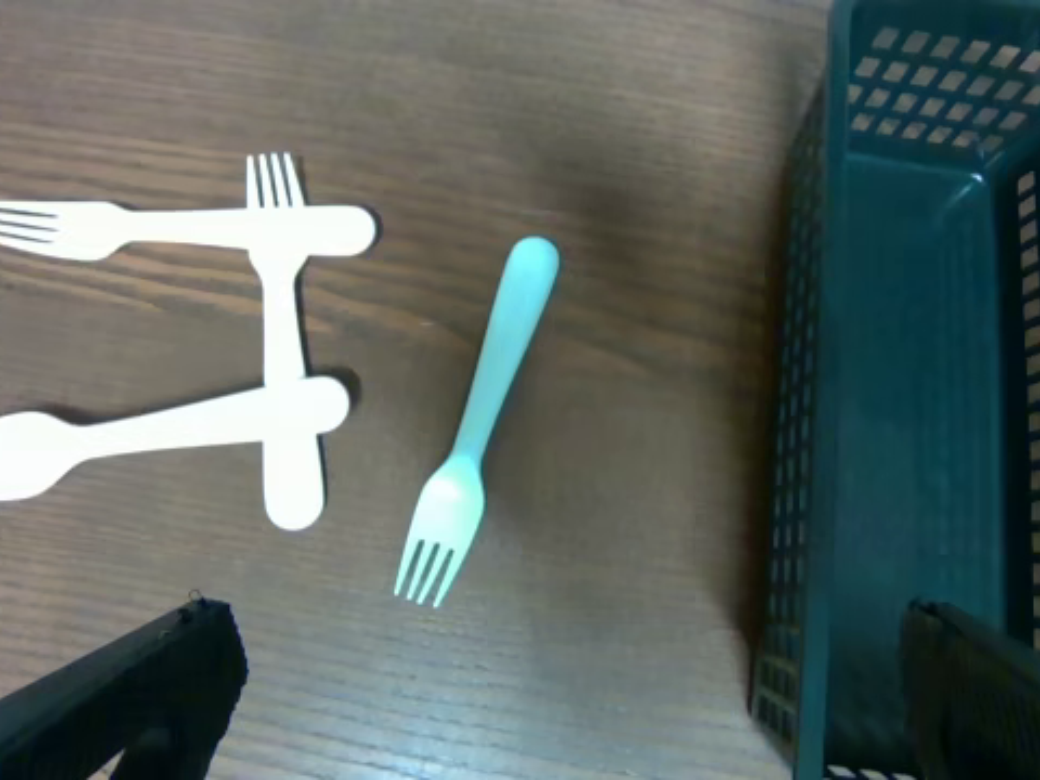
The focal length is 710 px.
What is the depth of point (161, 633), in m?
0.080
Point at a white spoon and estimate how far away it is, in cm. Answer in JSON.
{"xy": [9, 456], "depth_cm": 27.0}
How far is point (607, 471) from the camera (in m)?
0.293
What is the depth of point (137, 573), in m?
0.270
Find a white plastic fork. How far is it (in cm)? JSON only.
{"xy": [293, 475], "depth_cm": 27.8}
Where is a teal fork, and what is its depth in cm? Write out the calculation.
Location: (449, 512)
Endpoints: (418, 603), (539, 239)
Size in pixels = √((539 − 418)² + (603 − 239)²) = 384 px
Real size ≈ 16.1 cm
Depth = focal length × real size ÷ size in pixels = 710 × 16.1 ÷ 384 = 29.8 cm
